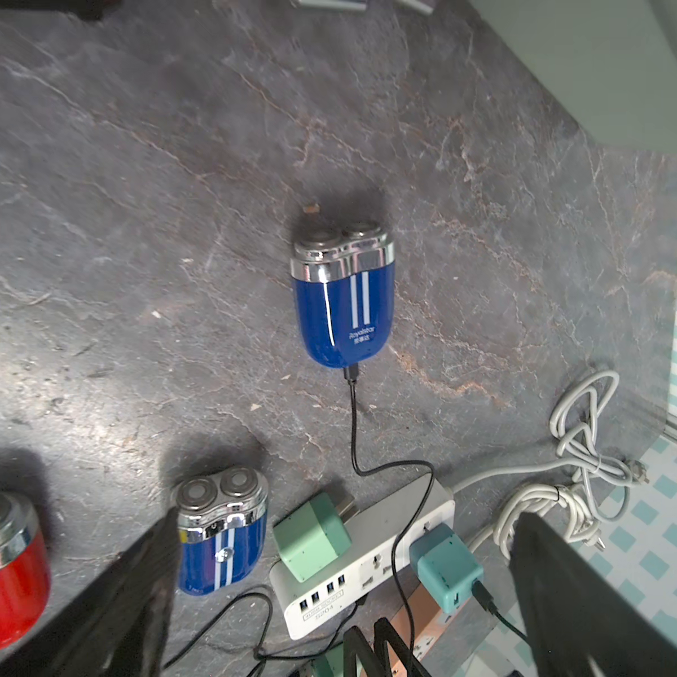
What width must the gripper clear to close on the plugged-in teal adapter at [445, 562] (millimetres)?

Around 45 millimetres.

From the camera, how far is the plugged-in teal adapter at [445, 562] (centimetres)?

Around 29.9 centimetres.

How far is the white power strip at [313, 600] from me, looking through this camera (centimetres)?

Around 27.7 centimetres.

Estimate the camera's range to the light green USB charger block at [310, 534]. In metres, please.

Around 0.257 metres.

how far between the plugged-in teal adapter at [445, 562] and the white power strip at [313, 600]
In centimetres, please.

Around 10.6 centimetres.

